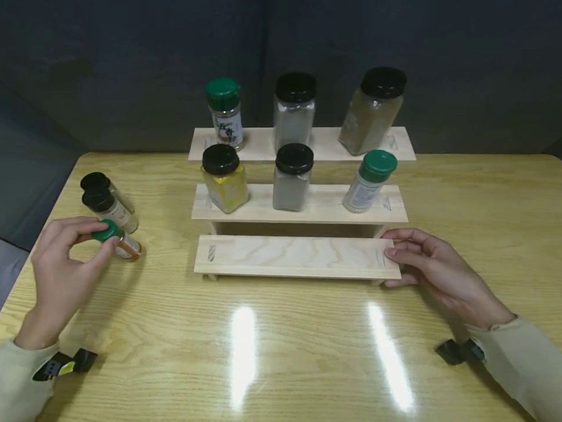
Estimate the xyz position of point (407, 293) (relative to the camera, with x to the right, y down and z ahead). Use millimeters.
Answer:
(187, 137, 453)

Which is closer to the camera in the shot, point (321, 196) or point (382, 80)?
point (382, 80)

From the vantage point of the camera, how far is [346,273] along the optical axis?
0.42 meters

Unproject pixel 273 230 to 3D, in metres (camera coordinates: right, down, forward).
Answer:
(-0.014, 0.038, 0.510)

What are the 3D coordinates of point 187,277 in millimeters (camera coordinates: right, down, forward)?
(-154, 122, 455)

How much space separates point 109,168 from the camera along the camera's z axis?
580 millimetres

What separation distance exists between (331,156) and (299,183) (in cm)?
7.4

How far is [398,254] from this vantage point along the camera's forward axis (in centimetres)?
42.0

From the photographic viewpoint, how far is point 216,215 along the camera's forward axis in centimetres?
39.3

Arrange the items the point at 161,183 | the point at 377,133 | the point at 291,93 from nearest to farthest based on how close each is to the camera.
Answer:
the point at 291,93 < the point at 377,133 < the point at 161,183

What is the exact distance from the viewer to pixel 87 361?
1.153 feet

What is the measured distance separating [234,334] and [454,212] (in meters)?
0.44

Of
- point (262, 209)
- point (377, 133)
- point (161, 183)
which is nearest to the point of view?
point (377, 133)

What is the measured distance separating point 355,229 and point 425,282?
0.429ft

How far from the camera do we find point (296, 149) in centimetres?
32.1

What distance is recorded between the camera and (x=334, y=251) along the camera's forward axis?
432 mm

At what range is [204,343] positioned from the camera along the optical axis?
1.336ft

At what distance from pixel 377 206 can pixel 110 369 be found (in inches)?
17.82

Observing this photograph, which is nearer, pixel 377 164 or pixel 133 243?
pixel 377 164

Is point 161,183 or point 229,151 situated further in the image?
point 161,183

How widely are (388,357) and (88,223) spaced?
448 mm

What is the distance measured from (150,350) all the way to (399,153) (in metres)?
0.46

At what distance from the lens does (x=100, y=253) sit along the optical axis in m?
0.35
